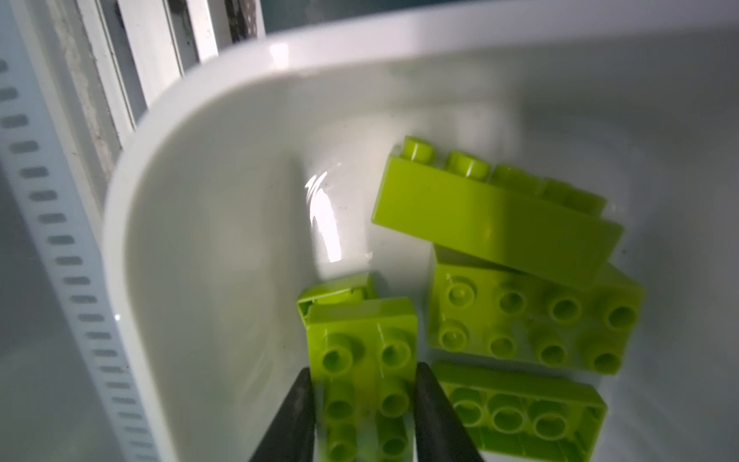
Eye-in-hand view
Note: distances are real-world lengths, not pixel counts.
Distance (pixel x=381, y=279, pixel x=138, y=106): 12.5 centimeters.
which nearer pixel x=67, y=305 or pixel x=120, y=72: Pixel x=120, y=72.
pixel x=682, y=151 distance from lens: 9.7 centimeters.
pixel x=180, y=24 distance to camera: 10.6 centimeters.
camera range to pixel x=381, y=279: 12.2 centimeters.
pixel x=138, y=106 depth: 11.7 centimeters.
